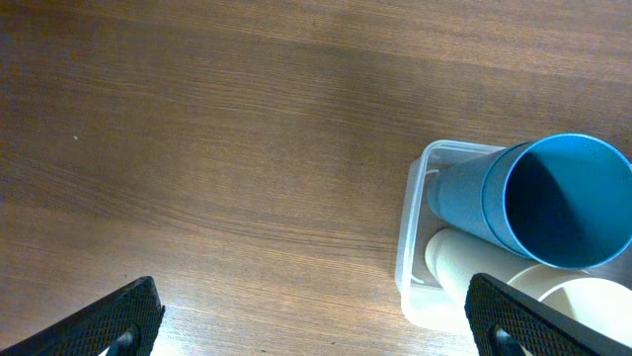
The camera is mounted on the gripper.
What about the blue cup, within 60 centimetres of the jaw tips?
=> Yes.
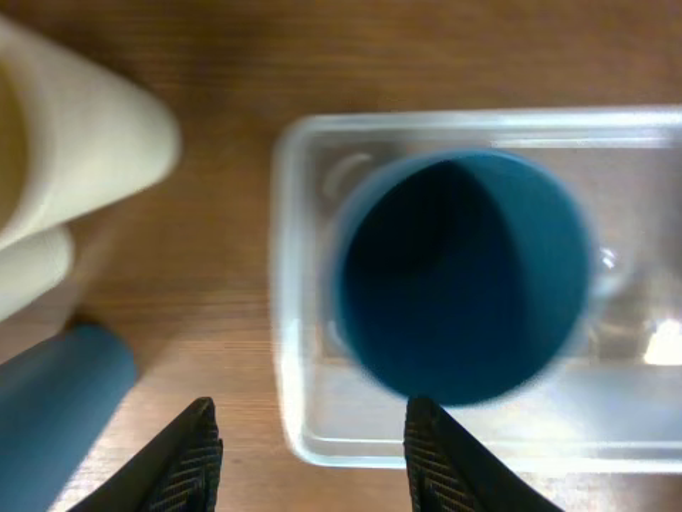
What about the blue cup at (462, 270), within 45 centimetres of the jaw tips?
=> Yes.
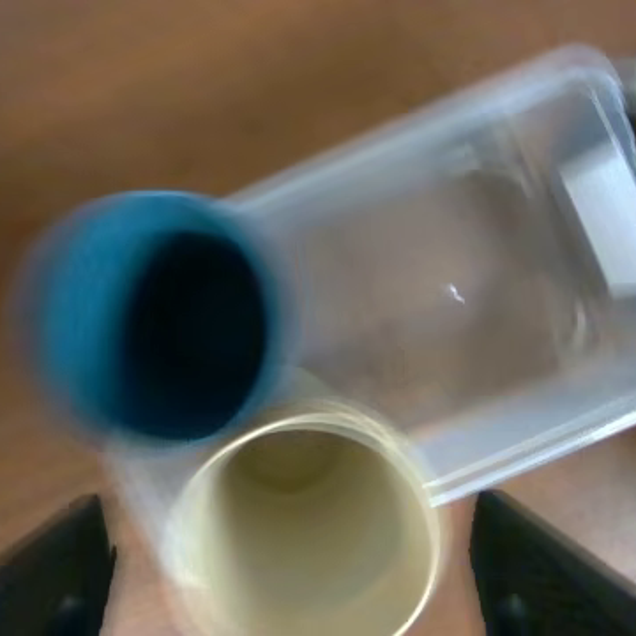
What about the container at (481, 246), within 10 centimetres of the jaw tips?
=> No.
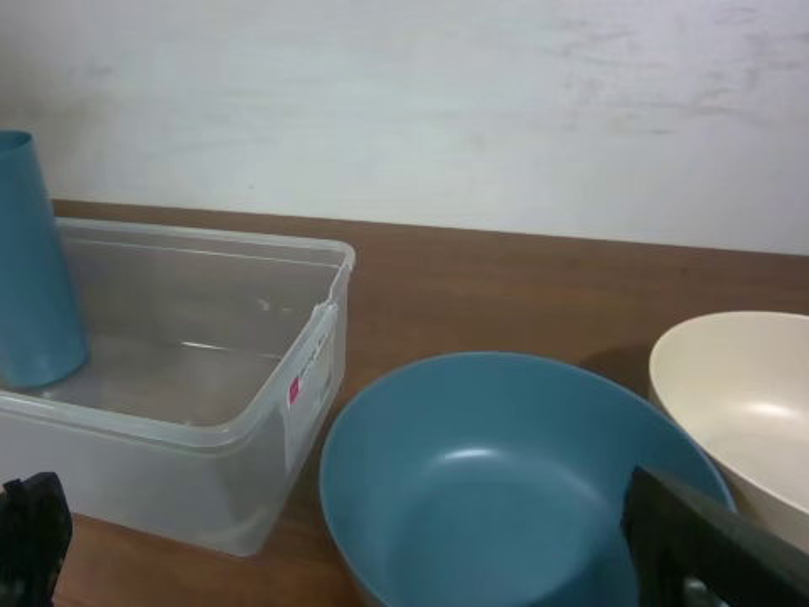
What about the blue bowl at (489, 445), within 10 centimetres of the jaw tips?
=> No.
